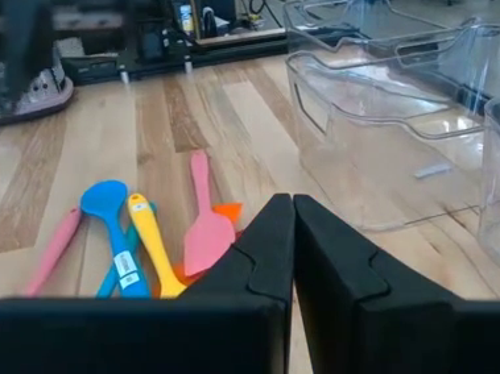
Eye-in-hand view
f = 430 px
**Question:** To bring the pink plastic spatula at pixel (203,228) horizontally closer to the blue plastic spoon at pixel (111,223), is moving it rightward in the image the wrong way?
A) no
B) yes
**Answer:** B

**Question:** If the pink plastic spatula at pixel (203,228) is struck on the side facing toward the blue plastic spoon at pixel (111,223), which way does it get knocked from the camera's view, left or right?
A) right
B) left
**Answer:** A

